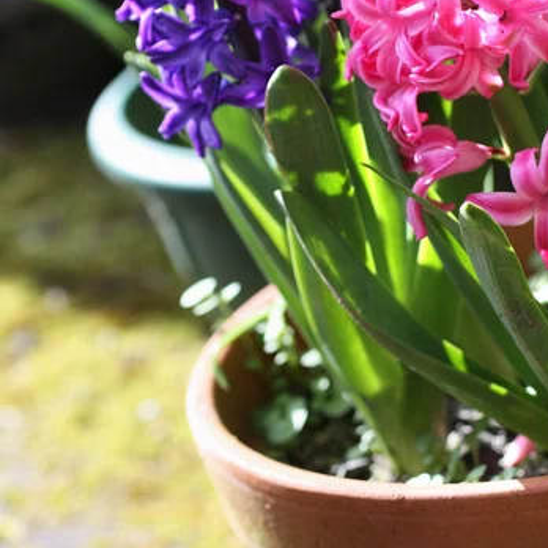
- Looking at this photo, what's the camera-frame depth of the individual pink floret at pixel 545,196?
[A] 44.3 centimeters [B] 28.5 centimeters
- [A]
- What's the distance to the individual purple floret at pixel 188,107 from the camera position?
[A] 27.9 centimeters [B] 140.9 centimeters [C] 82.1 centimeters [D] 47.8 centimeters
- [D]
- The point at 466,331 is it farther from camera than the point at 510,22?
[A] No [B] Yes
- [B]
